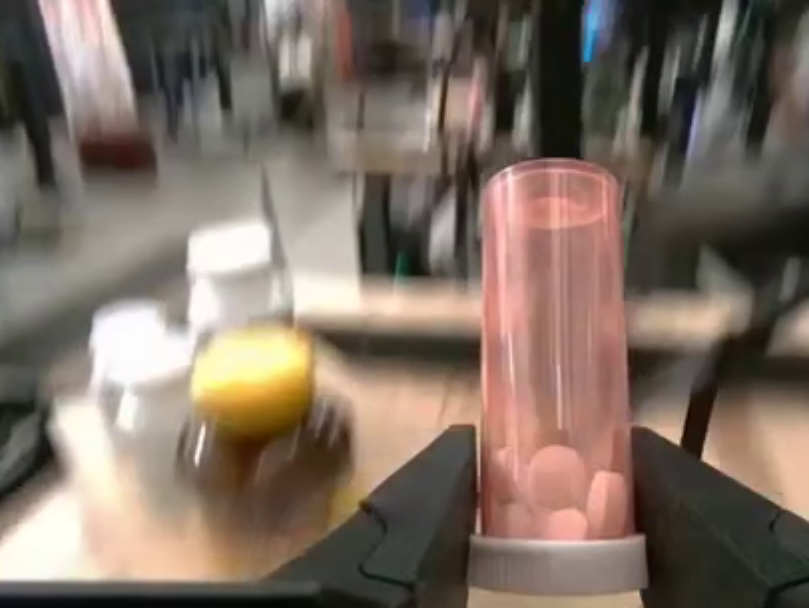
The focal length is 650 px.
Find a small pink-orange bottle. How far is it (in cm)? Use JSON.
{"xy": [554, 341], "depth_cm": 9.5}
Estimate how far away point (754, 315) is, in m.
0.546
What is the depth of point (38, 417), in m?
0.491
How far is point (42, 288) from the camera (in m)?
2.969
